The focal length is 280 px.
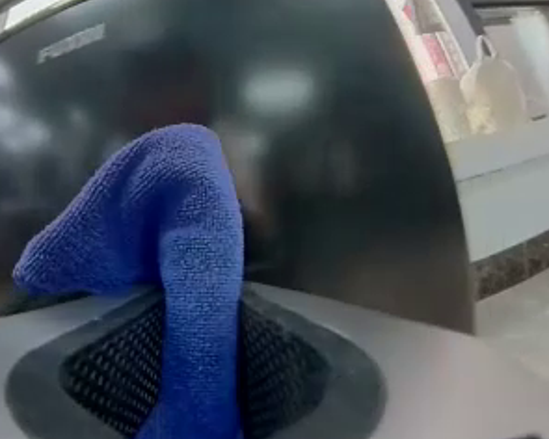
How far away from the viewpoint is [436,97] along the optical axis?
2.323 ft

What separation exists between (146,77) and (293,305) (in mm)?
123

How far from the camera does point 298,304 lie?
3.74 inches

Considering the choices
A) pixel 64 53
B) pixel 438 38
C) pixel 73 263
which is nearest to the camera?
pixel 73 263

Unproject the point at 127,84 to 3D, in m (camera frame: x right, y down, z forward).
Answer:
(-0.074, -0.067, 0.118)

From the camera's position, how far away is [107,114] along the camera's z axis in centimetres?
11.8

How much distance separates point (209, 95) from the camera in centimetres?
13.0

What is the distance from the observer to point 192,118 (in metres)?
0.126

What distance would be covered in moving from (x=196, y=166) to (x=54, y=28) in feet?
0.463

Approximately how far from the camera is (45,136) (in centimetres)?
11.6

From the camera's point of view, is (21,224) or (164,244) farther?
(21,224)

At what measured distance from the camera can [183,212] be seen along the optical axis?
0.090 m

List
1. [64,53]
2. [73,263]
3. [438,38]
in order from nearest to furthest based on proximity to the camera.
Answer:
[73,263]
[64,53]
[438,38]

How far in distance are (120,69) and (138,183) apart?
0.079m

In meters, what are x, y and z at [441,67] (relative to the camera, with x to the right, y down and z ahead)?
(0.815, -0.636, 1.144)

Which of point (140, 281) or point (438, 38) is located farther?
point (438, 38)

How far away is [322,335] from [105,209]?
0.079 meters

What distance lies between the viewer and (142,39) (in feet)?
0.387

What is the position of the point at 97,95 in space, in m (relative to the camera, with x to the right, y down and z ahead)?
(-0.091, -0.062, 0.116)

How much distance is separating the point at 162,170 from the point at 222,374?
0.236 ft

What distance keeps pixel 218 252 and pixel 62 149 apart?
106mm

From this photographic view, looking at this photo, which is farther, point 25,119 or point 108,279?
point 25,119

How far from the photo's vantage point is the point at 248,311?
96 millimetres
